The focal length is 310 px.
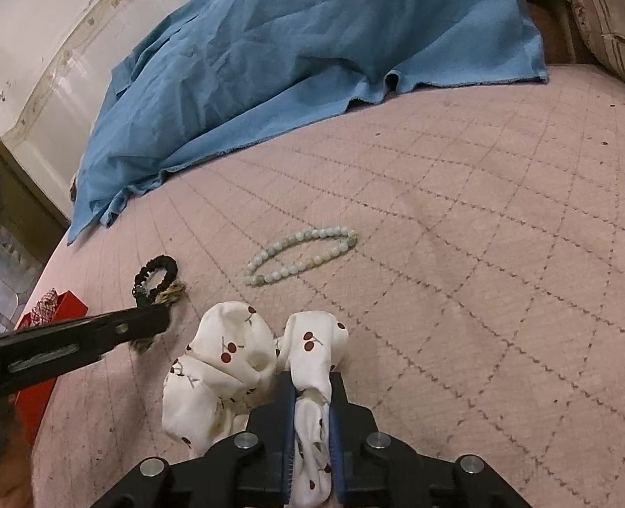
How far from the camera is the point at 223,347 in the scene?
10.3 centimetres

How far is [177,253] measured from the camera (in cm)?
27.0

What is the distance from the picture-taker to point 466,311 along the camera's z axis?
120 mm

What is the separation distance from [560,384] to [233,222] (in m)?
0.26

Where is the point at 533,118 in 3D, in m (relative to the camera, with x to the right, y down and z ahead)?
(0.196, -0.132, 0.202)

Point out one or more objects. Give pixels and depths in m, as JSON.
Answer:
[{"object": "white cherry-print scrunchie", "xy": [252, 351], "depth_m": 0.108}, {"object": "pink quilt", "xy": [510, 255], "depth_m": 0.128}]

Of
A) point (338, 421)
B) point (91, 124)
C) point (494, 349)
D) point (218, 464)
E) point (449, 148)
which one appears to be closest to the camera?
point (218, 464)

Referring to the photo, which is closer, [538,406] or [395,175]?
[538,406]

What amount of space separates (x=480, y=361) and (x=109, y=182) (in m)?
0.69

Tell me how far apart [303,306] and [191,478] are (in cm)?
11.3

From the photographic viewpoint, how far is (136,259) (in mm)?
313

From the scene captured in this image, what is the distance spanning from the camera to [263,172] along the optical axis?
1.024 feet

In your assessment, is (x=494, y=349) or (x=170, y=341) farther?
(x=170, y=341)

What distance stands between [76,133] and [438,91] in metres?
1.17

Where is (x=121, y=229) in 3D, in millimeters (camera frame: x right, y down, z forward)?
(-316, -52, 437)

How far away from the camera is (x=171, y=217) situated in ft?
1.14

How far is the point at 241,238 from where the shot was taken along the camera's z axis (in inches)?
9.37

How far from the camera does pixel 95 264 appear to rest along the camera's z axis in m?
0.39
